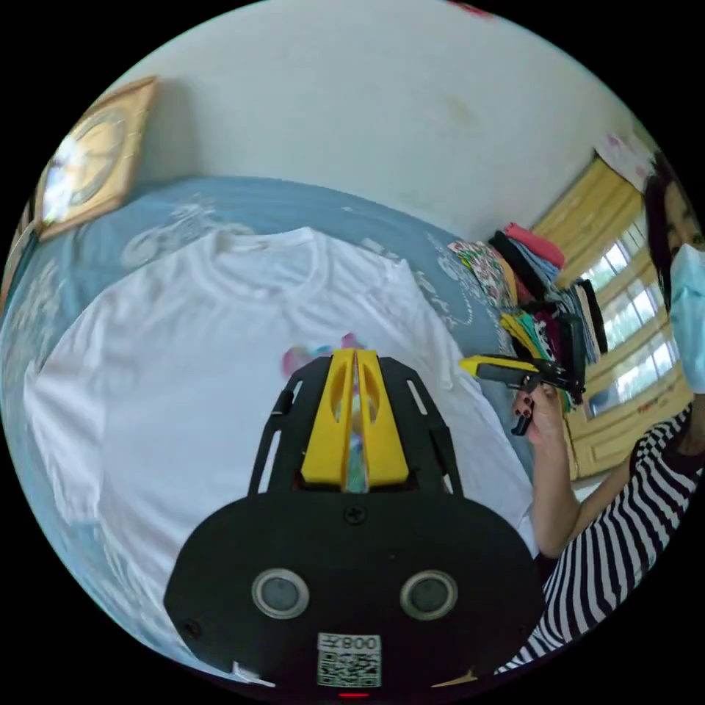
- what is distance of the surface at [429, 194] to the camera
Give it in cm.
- about 71.4 cm
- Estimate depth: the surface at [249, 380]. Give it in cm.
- about 23.7 cm
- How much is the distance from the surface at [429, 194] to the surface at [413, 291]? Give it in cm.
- about 65.8 cm
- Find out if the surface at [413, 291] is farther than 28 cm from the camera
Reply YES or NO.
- YES
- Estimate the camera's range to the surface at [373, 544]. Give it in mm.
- about 40 mm
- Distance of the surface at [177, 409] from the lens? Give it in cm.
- about 18.6 cm
